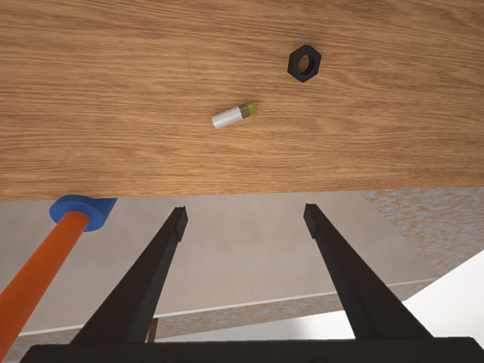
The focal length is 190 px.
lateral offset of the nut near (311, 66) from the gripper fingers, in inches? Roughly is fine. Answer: 4 to the right
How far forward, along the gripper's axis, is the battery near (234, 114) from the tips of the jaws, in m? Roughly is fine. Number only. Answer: 0.21
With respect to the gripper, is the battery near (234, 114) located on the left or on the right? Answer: left
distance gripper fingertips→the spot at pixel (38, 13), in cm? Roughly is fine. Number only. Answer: 32
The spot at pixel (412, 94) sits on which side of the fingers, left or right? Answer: right
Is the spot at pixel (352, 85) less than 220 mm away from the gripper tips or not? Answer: no
